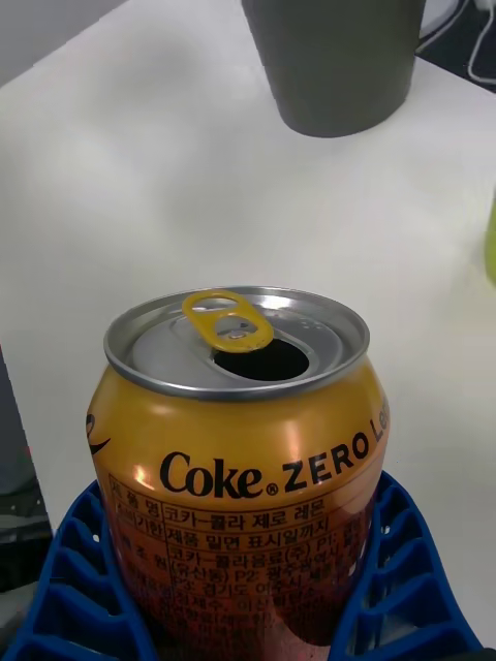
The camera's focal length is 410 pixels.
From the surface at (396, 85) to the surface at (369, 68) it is 50 millimeters.
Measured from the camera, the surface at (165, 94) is 643 millimeters away.
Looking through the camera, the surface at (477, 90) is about 456 millimeters away.
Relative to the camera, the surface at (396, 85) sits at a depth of 426 millimeters.
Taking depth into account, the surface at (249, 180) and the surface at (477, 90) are 277 millimeters apart.
